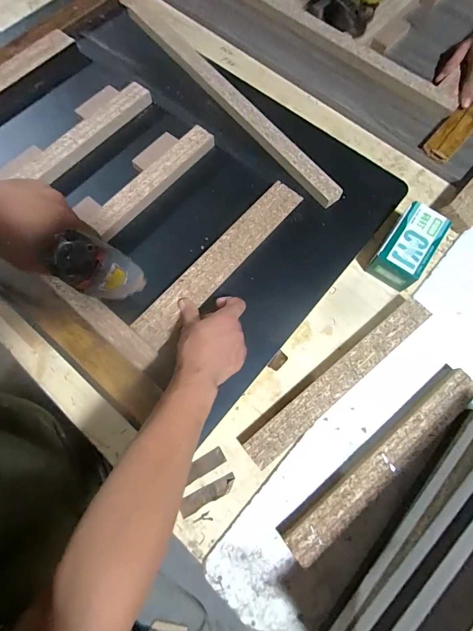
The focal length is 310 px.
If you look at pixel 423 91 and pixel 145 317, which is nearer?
pixel 145 317

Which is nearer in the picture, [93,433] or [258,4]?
[93,433]

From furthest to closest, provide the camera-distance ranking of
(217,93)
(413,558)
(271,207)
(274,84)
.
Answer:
(274,84) → (217,93) → (271,207) → (413,558)

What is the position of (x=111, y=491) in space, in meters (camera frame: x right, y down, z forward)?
(-0.093, 0.132, 0.236)

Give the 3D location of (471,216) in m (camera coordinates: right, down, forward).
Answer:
(0.370, -0.155, 0.496)

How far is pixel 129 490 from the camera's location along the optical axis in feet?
0.78

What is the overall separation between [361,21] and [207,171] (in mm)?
415

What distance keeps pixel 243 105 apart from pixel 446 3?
1.984ft

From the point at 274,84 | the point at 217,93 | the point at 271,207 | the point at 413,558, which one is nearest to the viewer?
the point at 413,558

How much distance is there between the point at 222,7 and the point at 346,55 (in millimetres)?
288

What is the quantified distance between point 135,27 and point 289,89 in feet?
1.08

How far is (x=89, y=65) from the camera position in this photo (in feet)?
1.92

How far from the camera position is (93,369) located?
15.95 inches

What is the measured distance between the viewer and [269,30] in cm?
63.8

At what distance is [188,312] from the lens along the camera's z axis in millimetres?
395

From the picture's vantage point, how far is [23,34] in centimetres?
60.3

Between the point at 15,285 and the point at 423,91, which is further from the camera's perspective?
the point at 423,91

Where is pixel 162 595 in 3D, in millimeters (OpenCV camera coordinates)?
(-270, 1024, 1150)

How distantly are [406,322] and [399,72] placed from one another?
1.626ft

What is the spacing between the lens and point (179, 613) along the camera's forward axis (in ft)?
3.53

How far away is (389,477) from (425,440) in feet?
0.22

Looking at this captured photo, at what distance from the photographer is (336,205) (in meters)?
0.50

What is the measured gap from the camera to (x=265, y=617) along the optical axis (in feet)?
1.15
